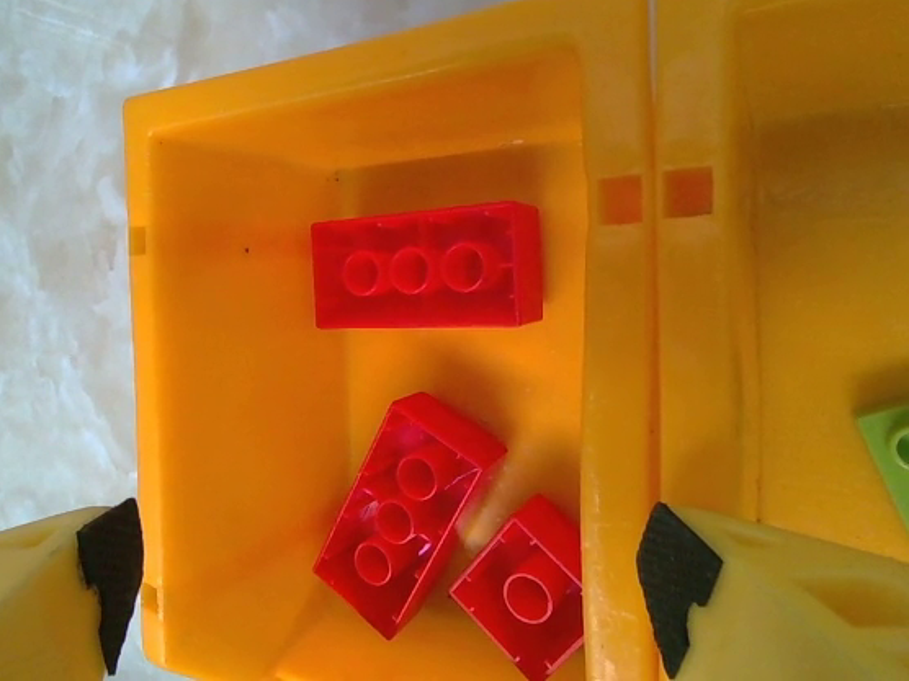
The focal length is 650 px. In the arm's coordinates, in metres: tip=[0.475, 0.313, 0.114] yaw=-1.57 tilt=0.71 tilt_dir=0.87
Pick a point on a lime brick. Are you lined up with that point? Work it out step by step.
Lime brick: pixel (890, 459)
Where the gripper would land, going straight down: (583, 421)
Offset right in the picture ≈ 0.067 m
Offset up in the picture ≈ 0.000 m
Picture right, in the arm's axes = (cos(yaw), sin(yaw)) = (cos(-1.57), sin(-1.57)) = (0.001, -1.000)
Picture up, in the arm's axes = (-sin(yaw), cos(yaw)) = (1.000, 0.001)
Move = offset right × picture right + offset up × picture up = 0.067 × (0.001, -1.000) + 0.000 × (1.000, 0.001) = (0.000, -0.067) m
Target = tip + move = (0.475, 0.313) + (0.000, -0.067) = (0.475, 0.246) m
Length of the move = √(0.000² + (-0.067)²) = 0.067 m
Lined up (within 0.02 m)? 0.067 ≥ 0.02, so no
